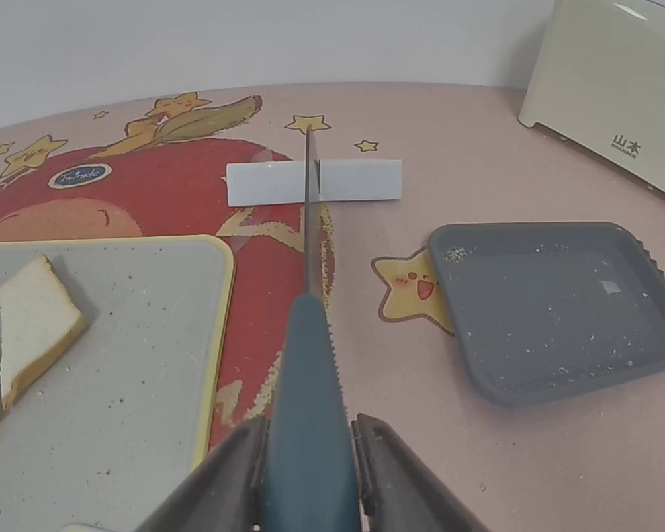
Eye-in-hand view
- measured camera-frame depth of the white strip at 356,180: 222 millimetres
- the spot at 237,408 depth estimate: 140 millimetres
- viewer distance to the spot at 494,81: 396 millimetres
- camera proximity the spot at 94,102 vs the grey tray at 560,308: the grey tray at 560,308
